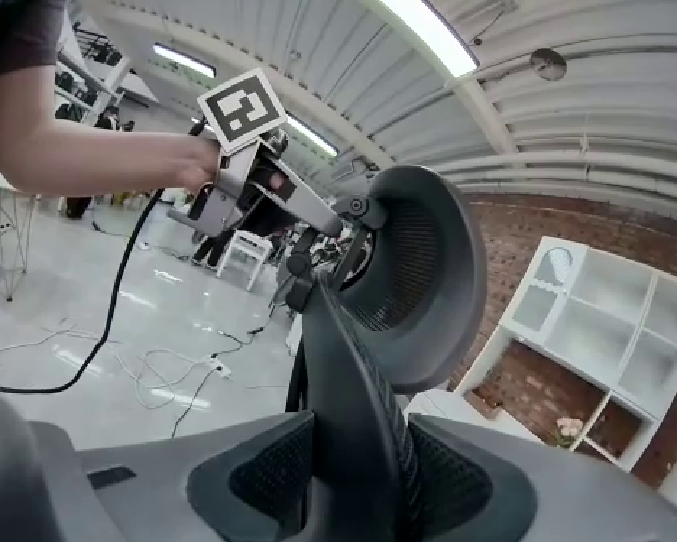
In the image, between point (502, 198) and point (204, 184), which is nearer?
point (204, 184)

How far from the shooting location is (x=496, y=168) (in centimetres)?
166.0

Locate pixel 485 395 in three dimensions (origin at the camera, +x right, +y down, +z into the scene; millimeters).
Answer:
(899, 745, 1023)

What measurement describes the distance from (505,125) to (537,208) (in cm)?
80.8

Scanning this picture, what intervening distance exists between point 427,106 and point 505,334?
2.227 m

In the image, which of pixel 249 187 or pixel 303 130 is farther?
pixel 303 130

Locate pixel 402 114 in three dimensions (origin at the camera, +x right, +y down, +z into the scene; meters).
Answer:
(0.683, -1.810, 2.219)

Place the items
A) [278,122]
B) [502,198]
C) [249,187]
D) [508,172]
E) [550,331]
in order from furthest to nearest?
[502,198] → [508,172] → [550,331] → [249,187] → [278,122]

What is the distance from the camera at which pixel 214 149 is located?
195 millimetres

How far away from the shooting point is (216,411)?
0.999 meters

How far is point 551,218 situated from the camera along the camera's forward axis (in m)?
1.271

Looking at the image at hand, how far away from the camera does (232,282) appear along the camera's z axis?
3109mm

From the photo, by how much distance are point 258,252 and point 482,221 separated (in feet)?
9.533

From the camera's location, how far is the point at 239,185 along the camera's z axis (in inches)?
7.81

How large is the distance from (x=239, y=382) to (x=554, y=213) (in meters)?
2.710

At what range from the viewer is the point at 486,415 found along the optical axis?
2.924 feet

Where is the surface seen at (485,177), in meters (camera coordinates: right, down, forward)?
(1.352, -0.940, 1.765)

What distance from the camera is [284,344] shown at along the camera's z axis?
2201mm

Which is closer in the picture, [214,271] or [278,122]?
[278,122]

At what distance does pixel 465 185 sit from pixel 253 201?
8.163 ft

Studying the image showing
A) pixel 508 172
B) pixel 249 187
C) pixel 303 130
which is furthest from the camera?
pixel 303 130

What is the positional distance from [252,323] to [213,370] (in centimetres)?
99.2

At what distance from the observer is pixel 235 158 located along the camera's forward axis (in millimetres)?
189
